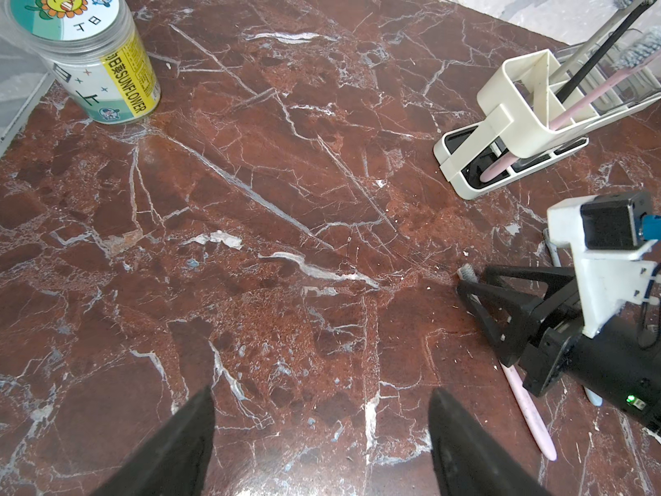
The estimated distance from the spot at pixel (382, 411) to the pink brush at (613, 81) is 29.2 cm.
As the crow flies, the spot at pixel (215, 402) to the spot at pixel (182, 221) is 15.9 cm.
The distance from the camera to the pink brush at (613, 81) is 19.6 cm.
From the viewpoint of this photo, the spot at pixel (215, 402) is 23.1 cm away.
